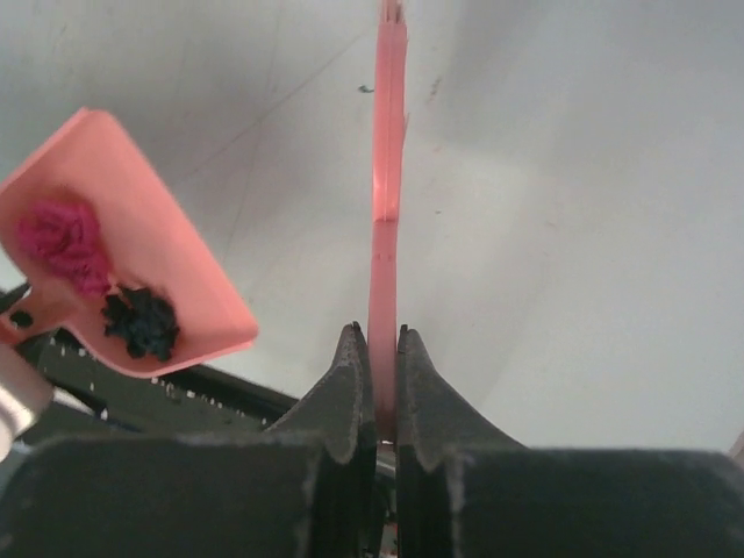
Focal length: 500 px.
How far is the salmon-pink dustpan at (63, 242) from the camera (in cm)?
28.4
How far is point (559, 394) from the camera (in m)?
0.398
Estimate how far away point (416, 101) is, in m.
0.342
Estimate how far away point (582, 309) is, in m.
0.374
